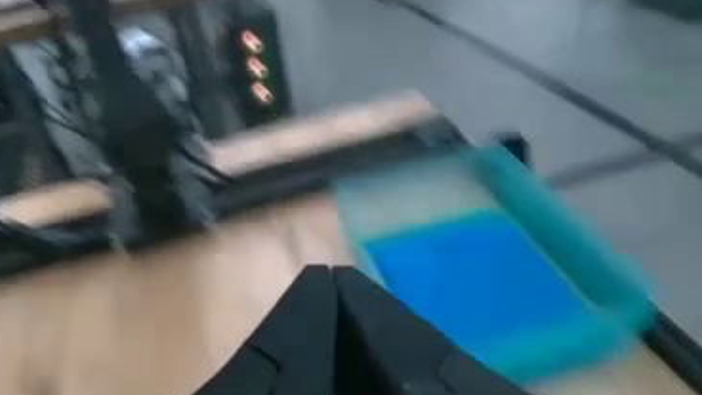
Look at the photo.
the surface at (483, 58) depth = 3.2 metres
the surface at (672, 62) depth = 2.9 metres
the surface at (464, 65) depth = 3.1 metres
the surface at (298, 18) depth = 4.1 metres
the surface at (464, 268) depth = 0.6 metres
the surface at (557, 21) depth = 3.5 metres
